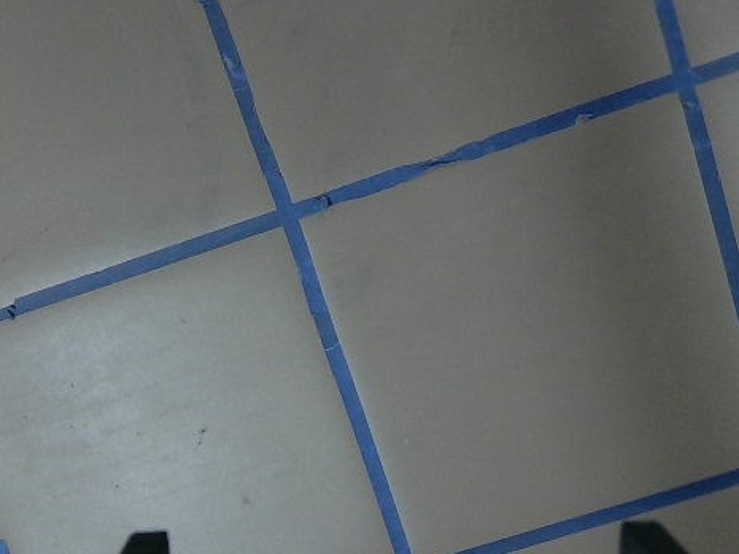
The depth of the spot at (x=312, y=240) is 17.4 inches.
The spot at (x=261, y=137) and the spot at (x=703, y=175) sit about 10.1 inches from each other.
The spot at (x=390, y=48) lies at roughly 16.7 inches from the camera.
From the lens, the spot at (x=123, y=184) is about 17.1 inches away.
